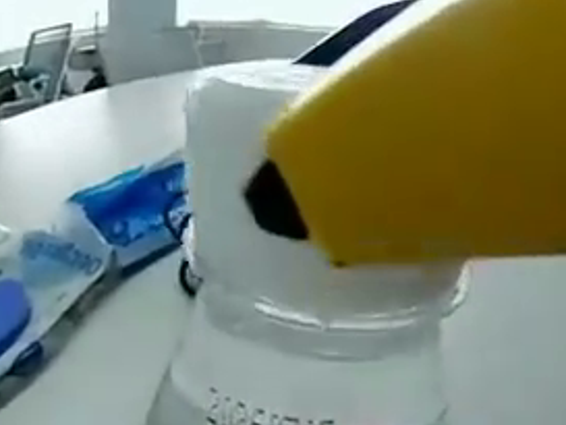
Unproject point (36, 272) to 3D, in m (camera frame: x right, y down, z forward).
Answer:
(-0.195, 0.036, 0.310)

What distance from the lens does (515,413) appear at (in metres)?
0.215

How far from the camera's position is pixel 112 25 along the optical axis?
2878 millimetres

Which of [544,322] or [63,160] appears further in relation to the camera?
[63,160]

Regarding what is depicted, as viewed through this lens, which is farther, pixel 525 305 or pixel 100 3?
pixel 100 3

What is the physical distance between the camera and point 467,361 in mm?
253

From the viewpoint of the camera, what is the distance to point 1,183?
0.533 m

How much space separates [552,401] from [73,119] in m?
0.902

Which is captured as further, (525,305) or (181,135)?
(181,135)

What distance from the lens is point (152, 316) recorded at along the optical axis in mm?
283

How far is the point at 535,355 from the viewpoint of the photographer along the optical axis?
0.260 m

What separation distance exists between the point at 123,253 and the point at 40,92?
2.595m

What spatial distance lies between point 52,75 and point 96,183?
2336 millimetres

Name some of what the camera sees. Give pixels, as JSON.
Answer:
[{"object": "white cap", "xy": [249, 156]}]

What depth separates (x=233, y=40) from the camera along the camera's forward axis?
2492mm

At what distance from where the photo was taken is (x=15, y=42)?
3.462 metres

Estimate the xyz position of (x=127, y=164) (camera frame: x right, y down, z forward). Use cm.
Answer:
(-19.7, -6.9, 54.6)

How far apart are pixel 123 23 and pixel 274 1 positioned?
119.5 centimetres
